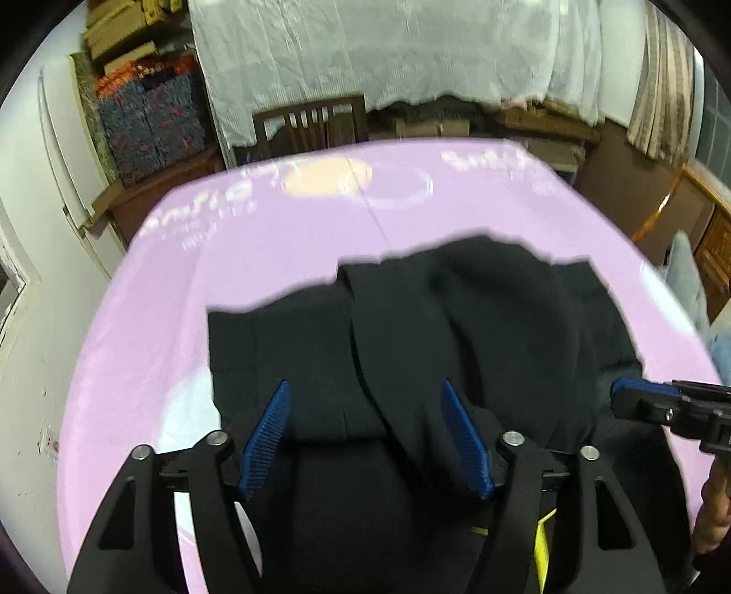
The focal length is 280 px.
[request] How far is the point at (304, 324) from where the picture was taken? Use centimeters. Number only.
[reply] 21.6
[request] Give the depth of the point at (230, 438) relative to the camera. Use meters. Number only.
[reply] 0.071
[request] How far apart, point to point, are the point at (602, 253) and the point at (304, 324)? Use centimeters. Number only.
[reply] 42.1
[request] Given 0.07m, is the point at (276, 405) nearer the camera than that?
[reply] no
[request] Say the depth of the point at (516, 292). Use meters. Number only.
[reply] 0.179
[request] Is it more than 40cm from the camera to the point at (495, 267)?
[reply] no
